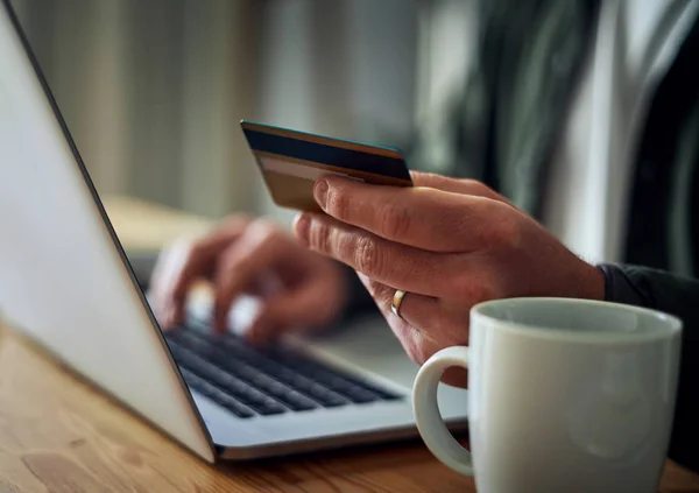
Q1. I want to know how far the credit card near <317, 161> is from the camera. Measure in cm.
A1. About 59.7 cm.

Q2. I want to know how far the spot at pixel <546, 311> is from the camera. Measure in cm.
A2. About 55.5 cm.

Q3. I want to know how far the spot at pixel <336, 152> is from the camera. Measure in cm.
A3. About 58.0 cm.

